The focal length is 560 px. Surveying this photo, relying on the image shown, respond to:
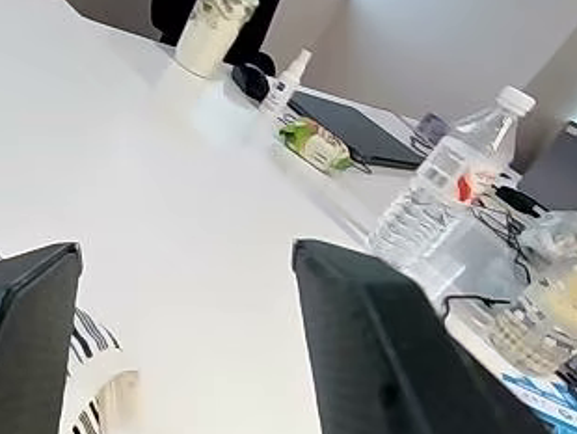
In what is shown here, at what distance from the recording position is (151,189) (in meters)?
0.48

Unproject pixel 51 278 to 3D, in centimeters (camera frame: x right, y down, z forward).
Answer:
(-3.6, 0.9, 8.2)

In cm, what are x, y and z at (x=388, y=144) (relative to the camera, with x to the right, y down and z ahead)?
(18.2, -13.6, 110.5)

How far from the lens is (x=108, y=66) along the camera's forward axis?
66.9 cm

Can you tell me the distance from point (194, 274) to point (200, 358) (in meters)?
0.09

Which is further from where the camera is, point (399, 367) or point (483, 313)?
point (483, 313)

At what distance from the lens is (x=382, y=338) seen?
7.0 cm

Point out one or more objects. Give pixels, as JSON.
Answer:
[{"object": "clear water bottle", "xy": [442, 189]}]

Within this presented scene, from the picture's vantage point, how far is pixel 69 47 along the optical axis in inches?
25.53

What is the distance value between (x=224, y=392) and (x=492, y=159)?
1.327ft

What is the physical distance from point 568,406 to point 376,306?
2.009 feet

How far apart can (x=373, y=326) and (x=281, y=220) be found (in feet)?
1.68

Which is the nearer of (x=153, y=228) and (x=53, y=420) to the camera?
(x=53, y=420)

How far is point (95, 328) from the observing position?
30.8cm

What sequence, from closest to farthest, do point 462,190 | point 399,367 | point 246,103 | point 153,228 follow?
point 399,367, point 153,228, point 462,190, point 246,103

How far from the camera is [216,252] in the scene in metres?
0.46

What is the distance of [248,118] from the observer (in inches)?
31.78

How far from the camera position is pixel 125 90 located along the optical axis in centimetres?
63.7
